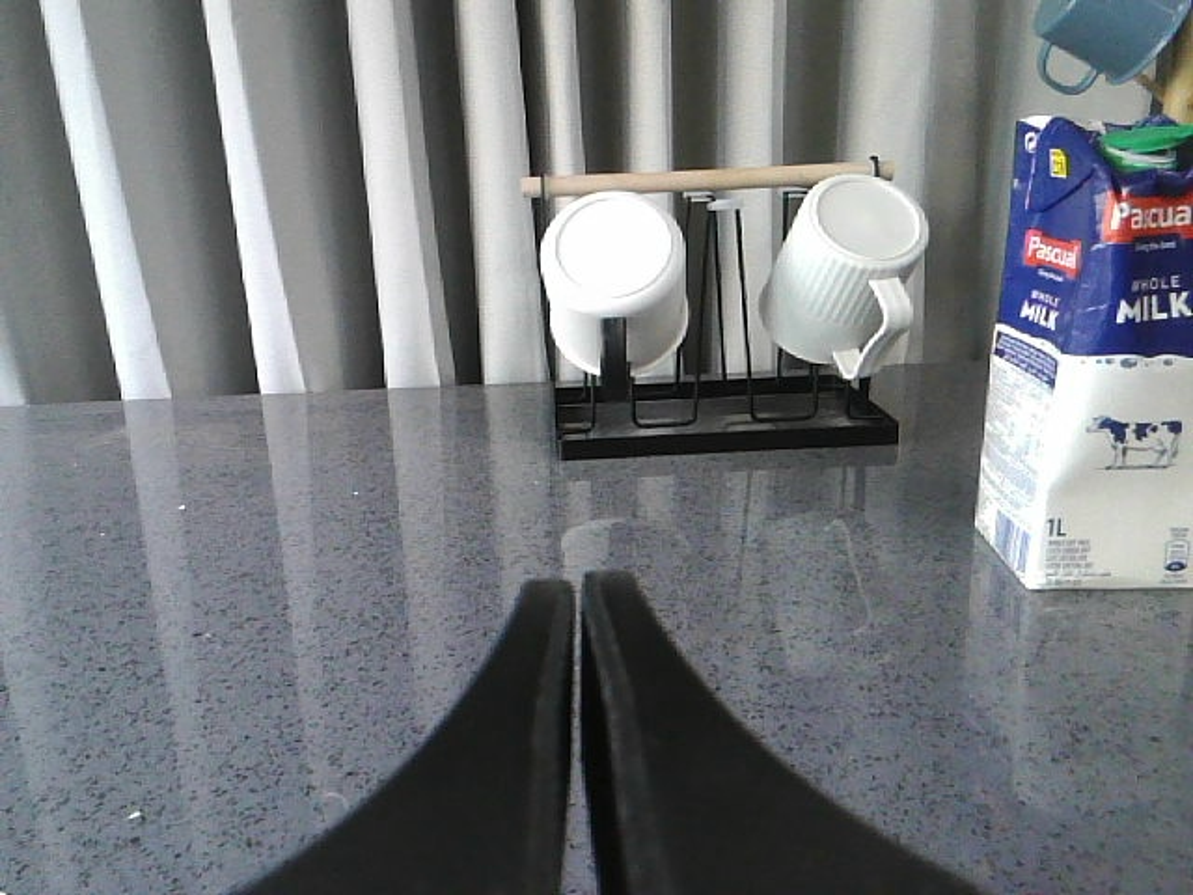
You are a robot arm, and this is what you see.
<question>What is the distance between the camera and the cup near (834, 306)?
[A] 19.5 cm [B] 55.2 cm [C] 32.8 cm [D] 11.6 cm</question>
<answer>B</answer>
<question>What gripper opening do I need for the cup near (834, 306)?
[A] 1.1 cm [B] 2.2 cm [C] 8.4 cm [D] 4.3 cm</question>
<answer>C</answer>
